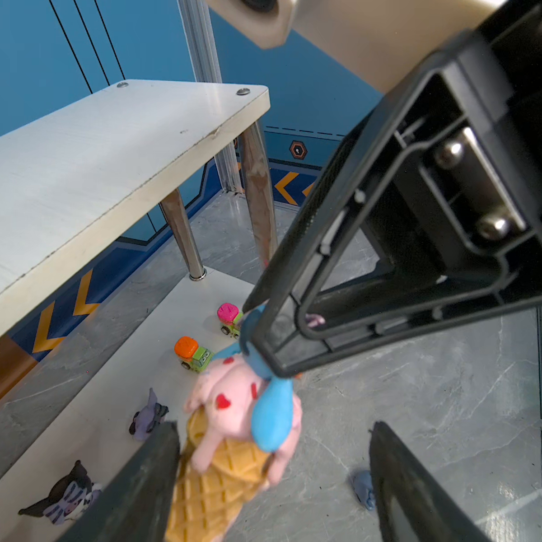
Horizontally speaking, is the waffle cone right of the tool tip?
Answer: no
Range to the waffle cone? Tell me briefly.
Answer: 0.085 meters.
